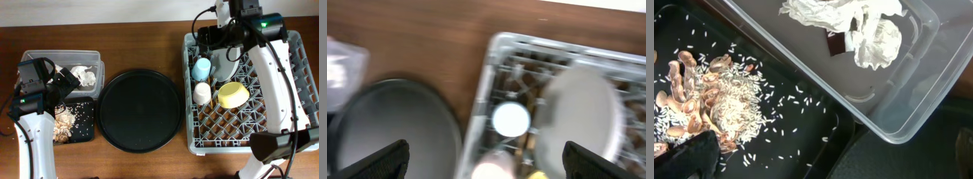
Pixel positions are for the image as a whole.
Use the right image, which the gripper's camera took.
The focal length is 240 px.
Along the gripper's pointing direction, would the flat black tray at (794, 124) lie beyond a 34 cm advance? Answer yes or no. no
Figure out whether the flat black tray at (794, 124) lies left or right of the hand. left
